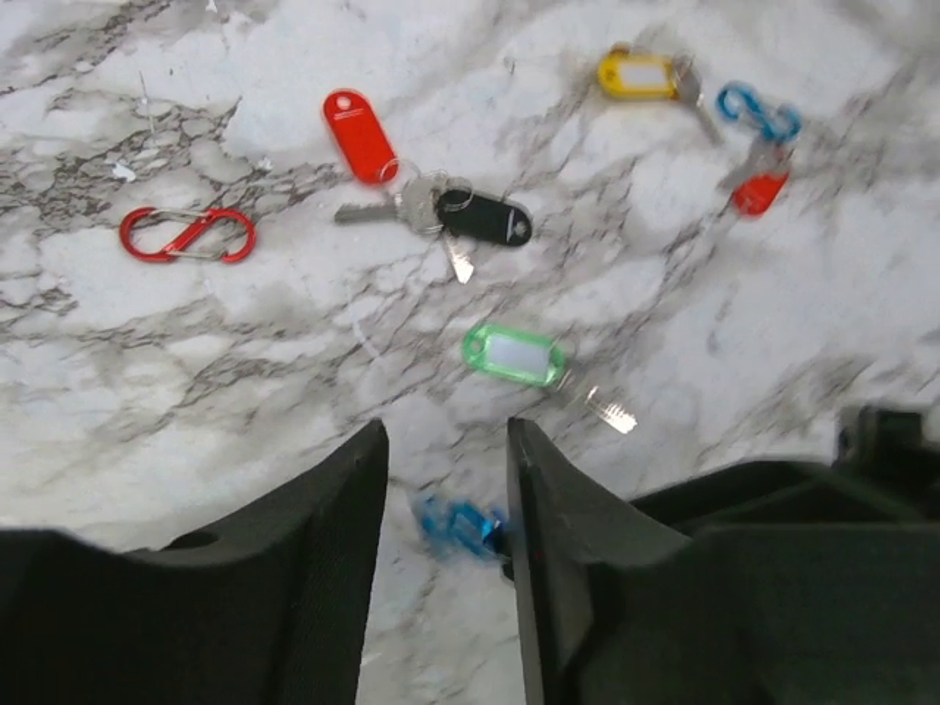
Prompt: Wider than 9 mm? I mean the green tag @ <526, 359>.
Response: Yes

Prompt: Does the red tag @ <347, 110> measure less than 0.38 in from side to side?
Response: No

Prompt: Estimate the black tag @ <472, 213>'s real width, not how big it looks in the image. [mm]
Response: 21

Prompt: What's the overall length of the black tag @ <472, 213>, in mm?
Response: 47

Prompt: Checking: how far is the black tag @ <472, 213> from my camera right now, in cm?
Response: 26.7

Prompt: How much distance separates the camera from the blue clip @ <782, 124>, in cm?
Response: 33.0

